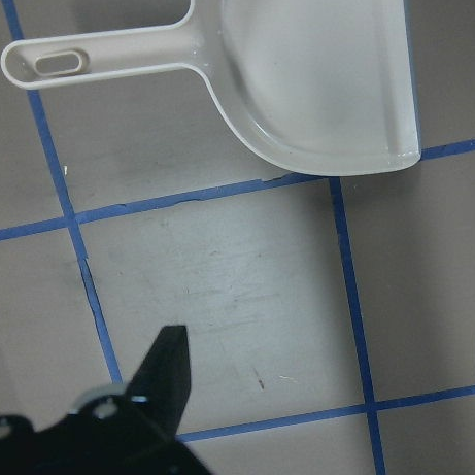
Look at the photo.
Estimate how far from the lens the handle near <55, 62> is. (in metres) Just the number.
0.334

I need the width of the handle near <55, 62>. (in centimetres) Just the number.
3.1

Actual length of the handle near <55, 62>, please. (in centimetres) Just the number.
13.3

